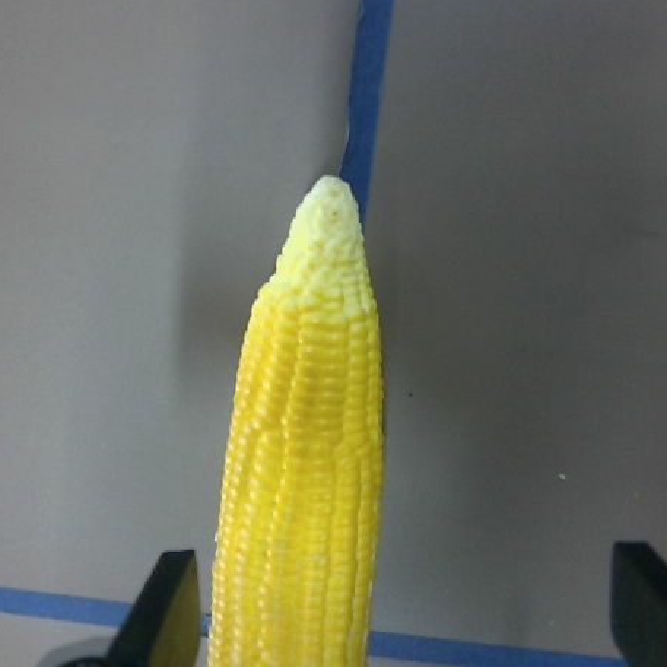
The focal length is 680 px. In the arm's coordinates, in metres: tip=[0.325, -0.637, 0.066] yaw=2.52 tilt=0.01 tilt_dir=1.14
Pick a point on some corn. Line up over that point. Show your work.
Corn: at (302, 476)
Where the gripper would land: (384, 463)
Error right in the picture ≈ -0.024 m
Error up in the picture ≈ 0.013 m
Picture right, in the arm's axes = (cos(yaw), sin(yaw)) = (cos(2.52), sin(2.52)) = (-0.813, 0.582)
Picture up, in the arm's axes = (-sin(yaw), cos(yaw)) = (-0.582, -0.813)
Move = error right × picture right + error up × picture up = -0.024 × (-0.813, 0.582) + 0.013 × (-0.582, -0.813) = (0.012, -0.025) m
New position = tip + move = (0.325, -0.637) + (0.012, -0.025) = (0.337, -0.662) m
Distance to move = √(0.012² + (-0.025)²) = 0.028 m
Lined up to begin with (within 0.02 m)? 0.028 ≥ 0.02, so no
